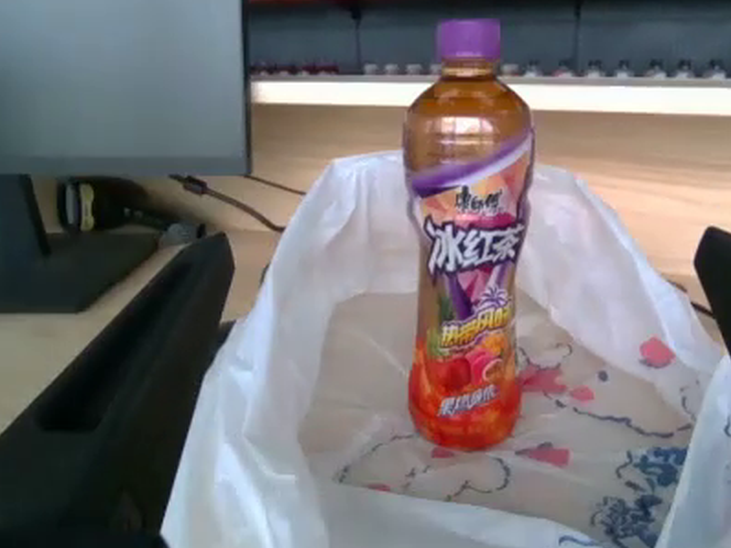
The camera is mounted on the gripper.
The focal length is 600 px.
Prompt: For the bottle near (469, 237) and point (354, 121), whose distance to the camera is larger?
Response: Point (354, 121), by depth.

Prompt: Between point (99, 416) and point (589, 537), which is further from where the shot was taken?
Response: Point (589, 537) is farther.

Prompt: What's the camera's distance to point (24, 394)? Answer in centimetres.
Response: I'd estimate 42.1 cm.

Prompt: What's the distance to point (363, 448) from the camera position? Answer in centimetres.
Response: Its depth is about 33.7 cm.

Prompt: How far off is point (706, 416) from whoever took this picture? Answer in centimetres.
Response: I'd say 28.1 cm.

